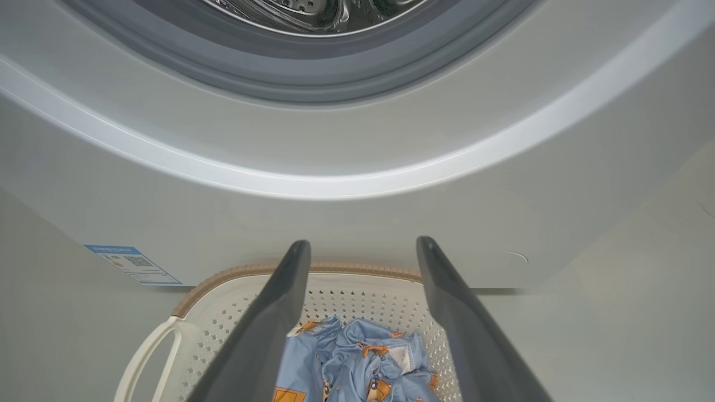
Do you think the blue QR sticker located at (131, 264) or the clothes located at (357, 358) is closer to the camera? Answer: The clothes is the nearer one.
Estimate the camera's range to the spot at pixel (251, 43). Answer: The camera is 18.0cm from the spot at pixel (251, 43).
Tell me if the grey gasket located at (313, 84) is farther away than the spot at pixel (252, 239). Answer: nope
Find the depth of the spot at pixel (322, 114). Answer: 20.1cm from the camera.
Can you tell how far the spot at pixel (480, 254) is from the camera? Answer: About 31.4cm.
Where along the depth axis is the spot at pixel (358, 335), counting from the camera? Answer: It's roughly 34.8cm from the lens.
